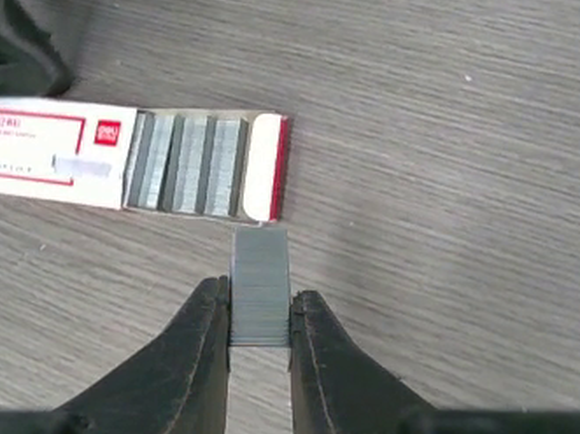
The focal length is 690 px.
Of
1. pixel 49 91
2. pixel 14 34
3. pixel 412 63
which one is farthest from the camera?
pixel 49 91

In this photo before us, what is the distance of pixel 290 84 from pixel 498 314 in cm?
10.8

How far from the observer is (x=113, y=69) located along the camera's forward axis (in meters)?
0.269

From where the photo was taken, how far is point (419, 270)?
9.13 inches

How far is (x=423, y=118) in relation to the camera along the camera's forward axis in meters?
0.237

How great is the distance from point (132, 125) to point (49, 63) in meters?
0.036

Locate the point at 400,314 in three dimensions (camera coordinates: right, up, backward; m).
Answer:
(0.037, -0.033, -0.232)

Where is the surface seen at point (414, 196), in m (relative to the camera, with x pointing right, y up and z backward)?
(0.042, 0.007, -0.235)

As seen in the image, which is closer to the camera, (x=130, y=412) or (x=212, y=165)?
(x=130, y=412)

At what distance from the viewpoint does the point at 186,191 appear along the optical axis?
25.4cm

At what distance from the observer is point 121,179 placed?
0.818ft

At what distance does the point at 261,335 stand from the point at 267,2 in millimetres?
163

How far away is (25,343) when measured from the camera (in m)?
0.267

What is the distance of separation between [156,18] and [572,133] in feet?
0.518

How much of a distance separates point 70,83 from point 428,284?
15.9 cm

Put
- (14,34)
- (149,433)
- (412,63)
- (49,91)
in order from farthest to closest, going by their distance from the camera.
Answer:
(49,91)
(412,63)
(14,34)
(149,433)

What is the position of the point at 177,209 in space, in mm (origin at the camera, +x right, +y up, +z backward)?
(-42, 3, -255)

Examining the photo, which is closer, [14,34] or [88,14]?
[14,34]

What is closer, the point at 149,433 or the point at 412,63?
the point at 149,433

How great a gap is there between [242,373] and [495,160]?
0.114 m

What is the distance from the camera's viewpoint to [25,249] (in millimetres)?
271

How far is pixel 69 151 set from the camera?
257 mm

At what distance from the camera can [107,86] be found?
0.269 m
